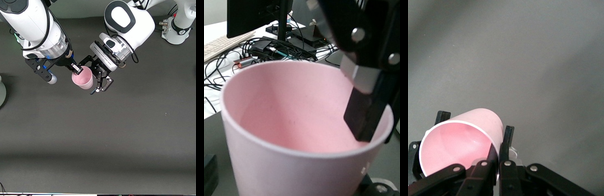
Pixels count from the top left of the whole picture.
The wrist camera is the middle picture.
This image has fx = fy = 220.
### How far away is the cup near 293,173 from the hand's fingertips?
It's 8.6 cm.

